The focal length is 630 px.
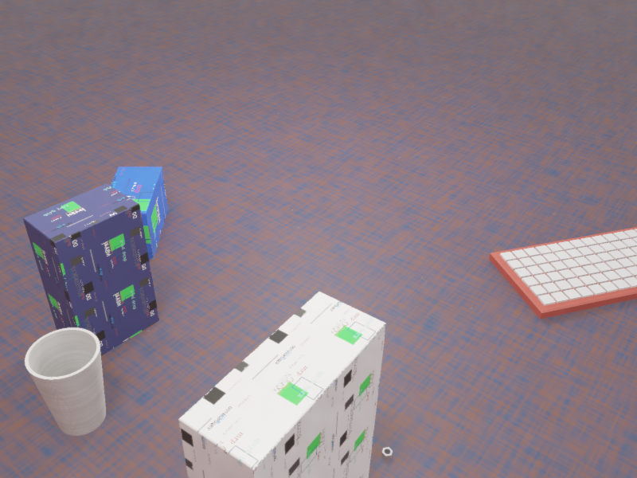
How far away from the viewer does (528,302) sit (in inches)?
32.21

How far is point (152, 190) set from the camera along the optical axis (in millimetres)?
887

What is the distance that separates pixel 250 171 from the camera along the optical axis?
1.09 meters

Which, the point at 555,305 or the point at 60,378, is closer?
the point at 60,378

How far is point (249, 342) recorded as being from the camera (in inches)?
29.74

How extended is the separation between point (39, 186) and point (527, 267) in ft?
2.55

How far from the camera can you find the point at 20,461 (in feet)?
2.02

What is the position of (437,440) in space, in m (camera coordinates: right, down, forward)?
(0.123, 0.208, 0.648)

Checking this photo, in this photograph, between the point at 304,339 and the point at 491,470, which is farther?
the point at 491,470

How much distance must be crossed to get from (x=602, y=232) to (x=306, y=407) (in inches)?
28.03

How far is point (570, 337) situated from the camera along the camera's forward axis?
77.5cm

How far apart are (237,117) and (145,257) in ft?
2.00

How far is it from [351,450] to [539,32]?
1.56 m

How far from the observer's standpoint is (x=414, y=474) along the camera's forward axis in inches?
24.22

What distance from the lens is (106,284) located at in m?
0.69

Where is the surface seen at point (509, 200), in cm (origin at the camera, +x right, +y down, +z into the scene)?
(31.5, -6.3, 103.3)

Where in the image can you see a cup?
[73,390]

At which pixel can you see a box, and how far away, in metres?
[95,264], 0.671 metres

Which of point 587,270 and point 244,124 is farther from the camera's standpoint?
point 244,124
